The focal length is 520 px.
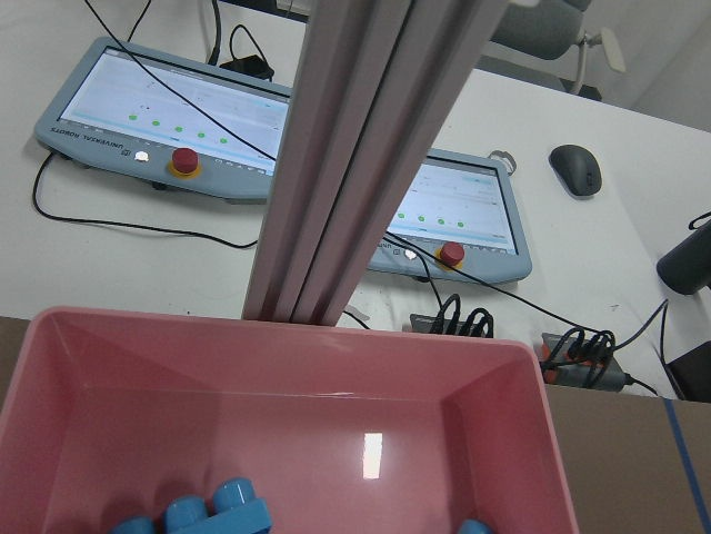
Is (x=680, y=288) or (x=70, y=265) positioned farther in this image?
(x=680, y=288)

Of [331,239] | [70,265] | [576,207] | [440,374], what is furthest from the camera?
[576,207]

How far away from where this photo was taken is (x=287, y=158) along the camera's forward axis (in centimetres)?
22.8

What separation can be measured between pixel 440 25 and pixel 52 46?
72.8cm

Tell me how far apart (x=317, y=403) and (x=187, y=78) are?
51.8cm

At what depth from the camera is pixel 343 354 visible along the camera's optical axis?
36.1 centimetres

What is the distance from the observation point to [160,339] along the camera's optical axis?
0.325 meters

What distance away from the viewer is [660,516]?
446mm

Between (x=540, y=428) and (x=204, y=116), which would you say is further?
(x=204, y=116)

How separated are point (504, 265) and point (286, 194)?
0.486 m

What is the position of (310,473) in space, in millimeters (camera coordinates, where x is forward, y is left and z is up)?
(381, 34, -150)

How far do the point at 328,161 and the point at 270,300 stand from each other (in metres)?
0.122

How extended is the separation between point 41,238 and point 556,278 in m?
0.649

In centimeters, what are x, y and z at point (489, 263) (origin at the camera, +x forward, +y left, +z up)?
(66.8, -17.2, 0.9)

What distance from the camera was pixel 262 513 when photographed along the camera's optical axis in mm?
329

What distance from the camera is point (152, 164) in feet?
2.001

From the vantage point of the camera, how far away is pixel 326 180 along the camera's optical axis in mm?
236

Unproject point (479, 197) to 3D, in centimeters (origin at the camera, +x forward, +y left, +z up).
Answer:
(73.8, -17.6, 10.3)

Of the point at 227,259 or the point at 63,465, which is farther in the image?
the point at 227,259

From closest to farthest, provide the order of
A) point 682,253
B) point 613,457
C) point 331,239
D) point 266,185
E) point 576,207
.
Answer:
point 331,239, point 613,457, point 266,185, point 682,253, point 576,207

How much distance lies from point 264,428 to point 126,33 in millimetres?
662

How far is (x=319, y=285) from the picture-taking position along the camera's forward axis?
0.305 meters

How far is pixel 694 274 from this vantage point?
29.99 inches
